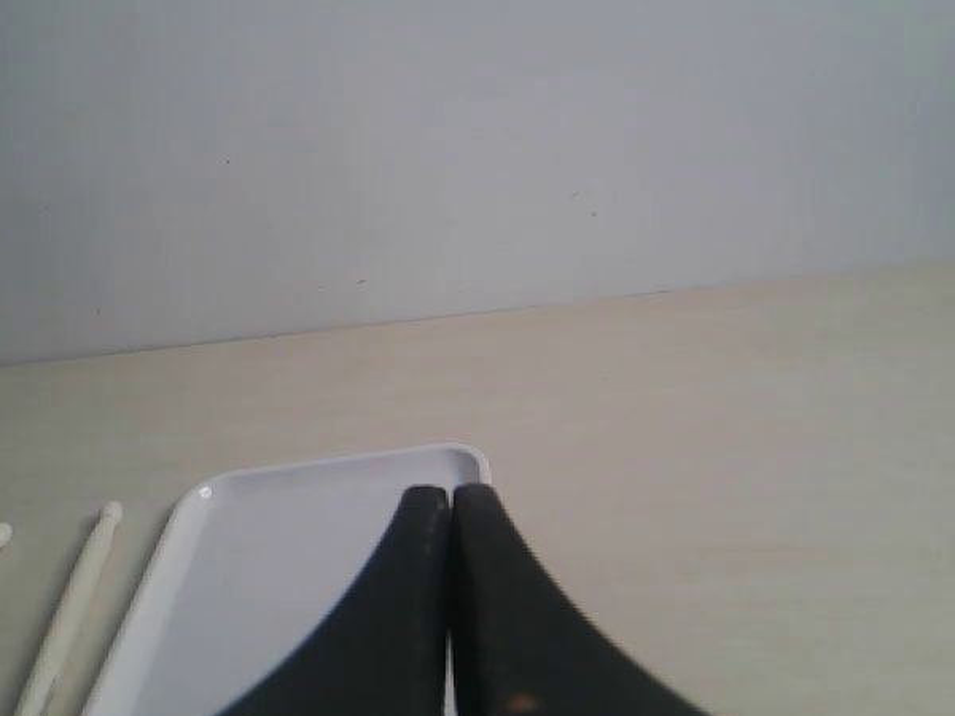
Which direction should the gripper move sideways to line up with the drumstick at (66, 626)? left
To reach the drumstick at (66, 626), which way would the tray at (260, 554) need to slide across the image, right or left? left
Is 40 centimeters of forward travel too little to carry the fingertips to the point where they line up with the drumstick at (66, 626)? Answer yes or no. no
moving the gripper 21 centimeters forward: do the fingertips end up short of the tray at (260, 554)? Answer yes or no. yes
